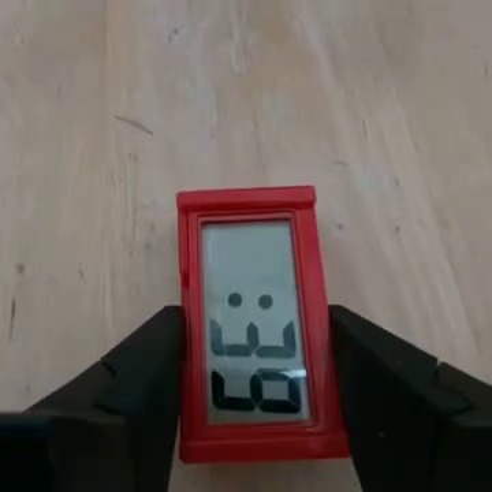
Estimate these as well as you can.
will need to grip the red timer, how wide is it The real-world width of the red timer is close to 3.0 centimeters.
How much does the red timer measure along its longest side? From one end to the other, the red timer is roughly 5.7 centimeters.
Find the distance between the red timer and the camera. From the viewpoint of this photo, the red timer is 9.0 centimeters away.
